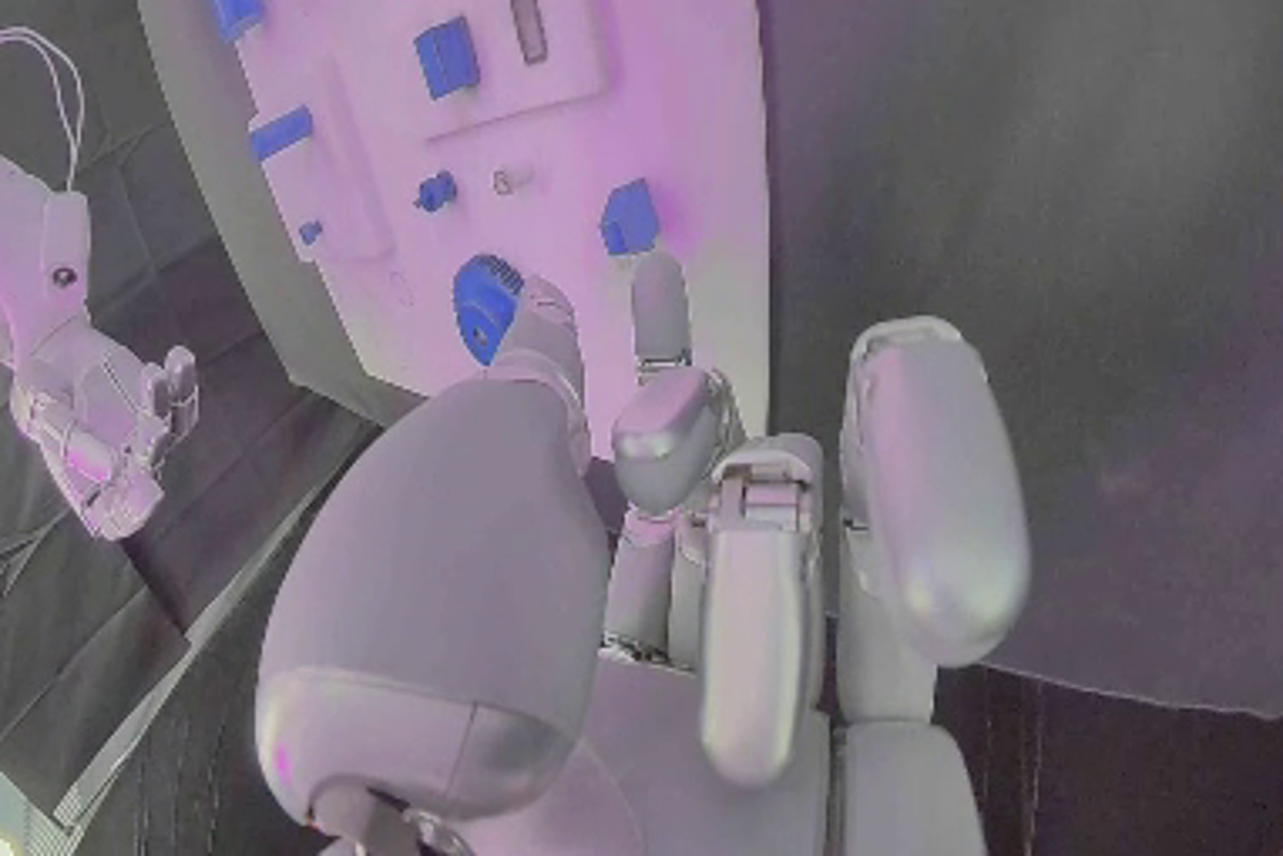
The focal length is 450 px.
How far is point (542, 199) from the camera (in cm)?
19.0
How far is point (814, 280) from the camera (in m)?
0.150
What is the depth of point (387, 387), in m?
0.392
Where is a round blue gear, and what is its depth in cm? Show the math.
Location: (488, 290)
Edge pixels: (463, 340), (502, 262)
Size in pixels = sqrt((502 - 463)^2 + (340 - 262)^2) = 87 px
Actual size: about 4.2 cm
Distance = focal length * actual size / size in pixels = 450 * 4.2 / 87 = 21.7 cm
